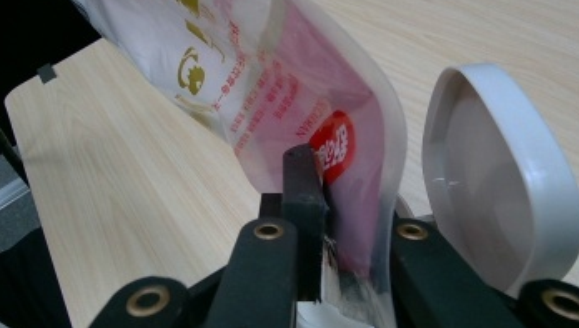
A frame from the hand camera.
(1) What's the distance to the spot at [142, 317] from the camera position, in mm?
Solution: It's about 55mm away.
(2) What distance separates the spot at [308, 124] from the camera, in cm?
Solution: 11.2cm, roughly.
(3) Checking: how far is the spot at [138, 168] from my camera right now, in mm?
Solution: The camera is 366mm from the spot at [138, 168].
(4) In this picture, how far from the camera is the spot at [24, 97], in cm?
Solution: About 49.1cm.
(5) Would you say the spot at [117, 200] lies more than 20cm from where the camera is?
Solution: Yes.
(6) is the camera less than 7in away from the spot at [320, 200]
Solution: Yes.
